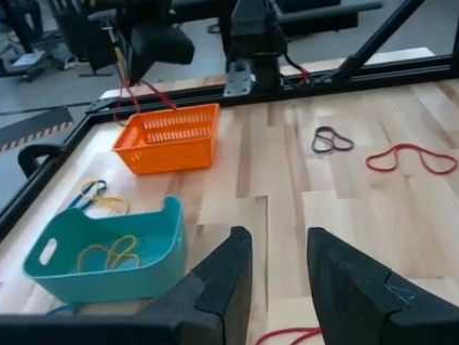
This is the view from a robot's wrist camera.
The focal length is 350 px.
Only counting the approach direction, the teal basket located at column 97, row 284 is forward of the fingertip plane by 0.177 m.
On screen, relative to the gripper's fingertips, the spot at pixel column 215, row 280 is lower.
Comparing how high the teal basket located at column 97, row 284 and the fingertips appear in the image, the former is lower.
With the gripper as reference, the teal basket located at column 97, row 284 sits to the left.
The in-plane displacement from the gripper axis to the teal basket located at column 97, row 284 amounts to 0.152 m to the left and 0.148 m down.
